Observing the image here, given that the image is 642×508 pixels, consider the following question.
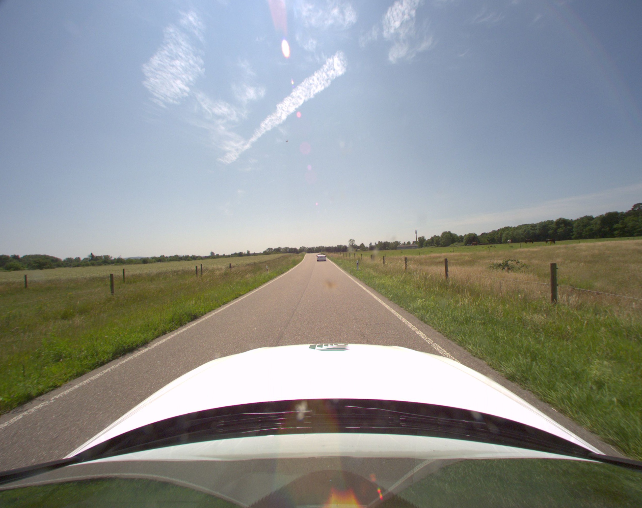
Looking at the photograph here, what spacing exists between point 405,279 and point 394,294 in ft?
9.71

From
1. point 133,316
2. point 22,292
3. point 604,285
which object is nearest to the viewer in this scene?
point 133,316

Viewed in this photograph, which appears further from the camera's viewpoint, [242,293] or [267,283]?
[267,283]

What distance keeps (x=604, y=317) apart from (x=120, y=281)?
1257 inches

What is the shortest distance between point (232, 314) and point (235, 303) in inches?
77.9

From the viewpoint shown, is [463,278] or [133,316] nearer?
[133,316]

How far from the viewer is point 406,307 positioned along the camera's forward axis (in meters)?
6.48

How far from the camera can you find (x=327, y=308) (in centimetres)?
684

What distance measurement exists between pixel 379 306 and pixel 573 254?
29391 millimetres

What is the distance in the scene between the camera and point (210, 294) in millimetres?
10601

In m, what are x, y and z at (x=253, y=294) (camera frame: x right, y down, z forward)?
(-3.21, 1.85, 10.69)

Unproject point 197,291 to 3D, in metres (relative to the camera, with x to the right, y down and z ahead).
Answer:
(-5.89, 1.75, 11.07)

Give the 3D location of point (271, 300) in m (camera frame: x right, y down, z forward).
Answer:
(-1.96, 1.71, 8.63)

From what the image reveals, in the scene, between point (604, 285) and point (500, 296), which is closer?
point (500, 296)

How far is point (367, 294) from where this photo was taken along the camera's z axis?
29.2 feet

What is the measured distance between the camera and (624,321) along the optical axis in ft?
14.4

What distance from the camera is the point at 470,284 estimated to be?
9.47m

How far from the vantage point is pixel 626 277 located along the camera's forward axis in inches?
450

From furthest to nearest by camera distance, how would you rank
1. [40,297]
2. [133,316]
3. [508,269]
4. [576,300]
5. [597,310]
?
1. [40,297]
2. [508,269]
3. [133,316]
4. [576,300]
5. [597,310]

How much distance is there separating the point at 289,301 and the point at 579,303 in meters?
8.01

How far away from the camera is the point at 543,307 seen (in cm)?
504

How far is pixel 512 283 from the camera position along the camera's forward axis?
9.55 metres

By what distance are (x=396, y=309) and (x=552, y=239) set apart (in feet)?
285
